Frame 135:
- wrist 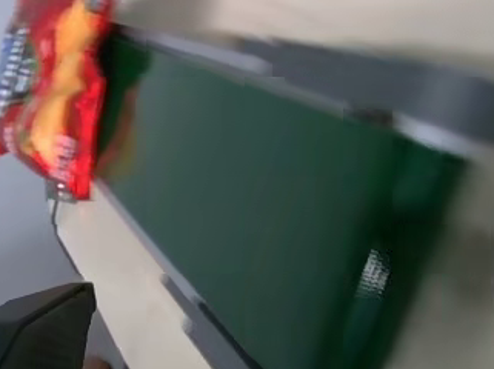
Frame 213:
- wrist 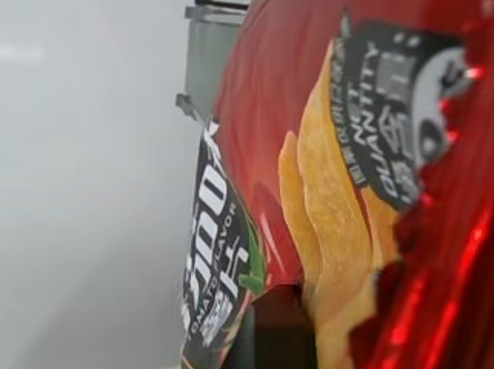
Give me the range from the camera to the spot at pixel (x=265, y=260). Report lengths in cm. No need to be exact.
11 cm.
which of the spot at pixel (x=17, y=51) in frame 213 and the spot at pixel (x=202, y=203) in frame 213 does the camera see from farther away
The spot at pixel (x=17, y=51) in frame 213.
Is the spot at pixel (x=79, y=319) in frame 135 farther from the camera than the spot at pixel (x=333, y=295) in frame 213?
Yes.
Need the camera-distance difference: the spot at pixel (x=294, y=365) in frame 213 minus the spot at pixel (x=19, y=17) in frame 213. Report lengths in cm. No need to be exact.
-77 cm.
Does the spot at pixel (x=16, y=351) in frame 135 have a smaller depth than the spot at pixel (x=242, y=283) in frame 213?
Yes.
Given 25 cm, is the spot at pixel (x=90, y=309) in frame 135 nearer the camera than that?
Yes.
